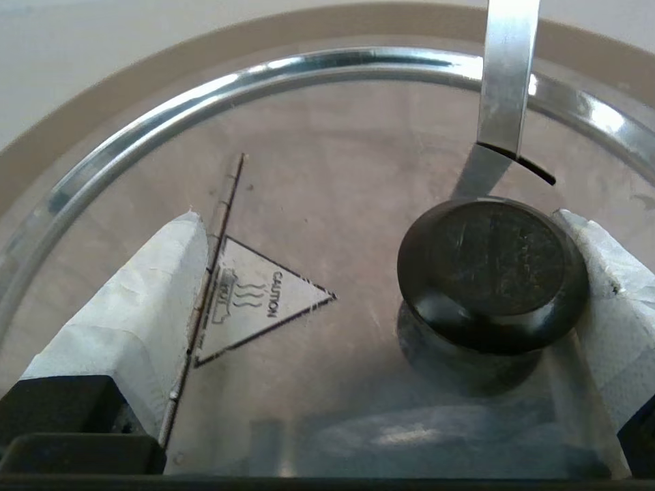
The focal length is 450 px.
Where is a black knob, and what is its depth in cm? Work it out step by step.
Position in the image: (491, 270)
Edges: (470, 348), (515, 201)
Span in the image = sqrt((515 - 470)**2 + (348 - 201)**2) = 154 px
Actual span ~ 3.9 cm
Depth = focal length * actual span / span in the image = 450 * 3.9 / 154 = 11.4 cm
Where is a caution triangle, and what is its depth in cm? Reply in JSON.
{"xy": [254, 300], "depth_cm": 13.3}
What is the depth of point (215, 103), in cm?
18.3
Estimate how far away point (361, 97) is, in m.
0.182
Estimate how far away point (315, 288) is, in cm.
13.5
